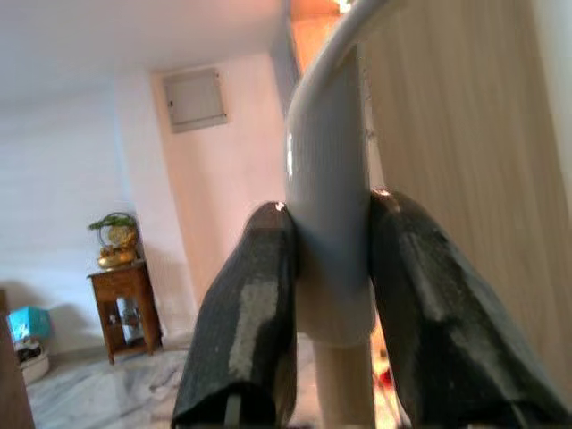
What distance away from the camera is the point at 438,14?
0.93 m

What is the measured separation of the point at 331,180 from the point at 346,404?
69mm

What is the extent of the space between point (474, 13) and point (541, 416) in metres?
1.11

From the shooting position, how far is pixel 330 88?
75 mm

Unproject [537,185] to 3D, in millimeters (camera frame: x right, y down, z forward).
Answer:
(642, -54, 926)

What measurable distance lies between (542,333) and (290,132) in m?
1.16

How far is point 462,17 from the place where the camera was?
0.93 meters

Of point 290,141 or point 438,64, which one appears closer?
point 290,141

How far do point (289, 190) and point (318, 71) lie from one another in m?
0.03

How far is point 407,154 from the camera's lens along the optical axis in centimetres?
93.9

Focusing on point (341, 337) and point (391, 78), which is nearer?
point (341, 337)

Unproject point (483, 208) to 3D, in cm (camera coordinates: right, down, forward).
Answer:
(50.8, 0.5, 93.0)

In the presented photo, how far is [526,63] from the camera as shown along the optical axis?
934 mm

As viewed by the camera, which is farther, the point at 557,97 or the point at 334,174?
the point at 557,97

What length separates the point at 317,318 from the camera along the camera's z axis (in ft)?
0.31

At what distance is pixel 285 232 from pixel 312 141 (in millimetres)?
21

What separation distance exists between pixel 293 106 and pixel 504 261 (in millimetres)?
1041

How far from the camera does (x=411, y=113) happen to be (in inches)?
37.01

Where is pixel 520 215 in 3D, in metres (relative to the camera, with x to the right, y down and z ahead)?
(0.602, 0.023, 0.929)

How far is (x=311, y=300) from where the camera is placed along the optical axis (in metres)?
0.09

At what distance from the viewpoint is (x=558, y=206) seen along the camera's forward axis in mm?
927
